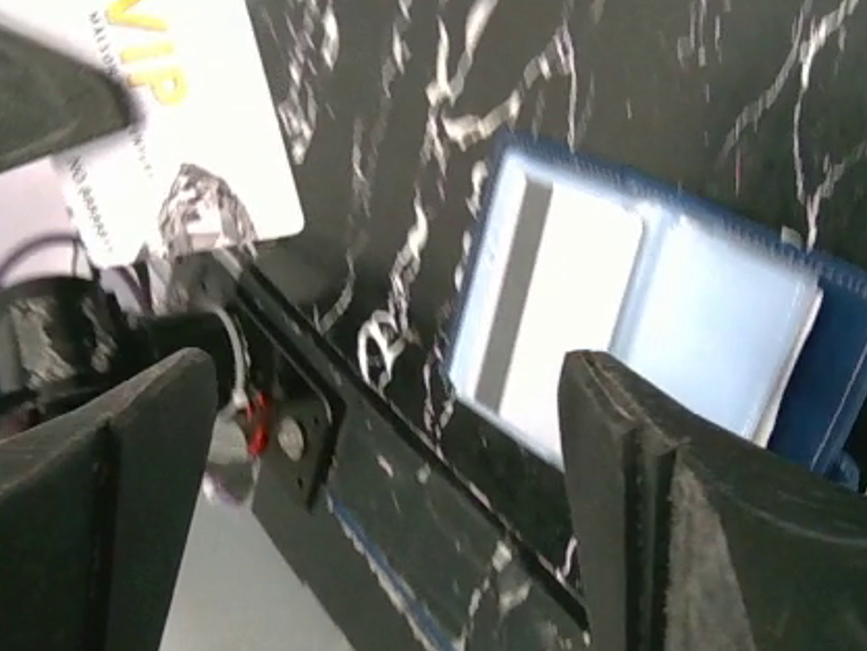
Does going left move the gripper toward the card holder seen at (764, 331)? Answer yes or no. no
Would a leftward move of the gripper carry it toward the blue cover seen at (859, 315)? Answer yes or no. no
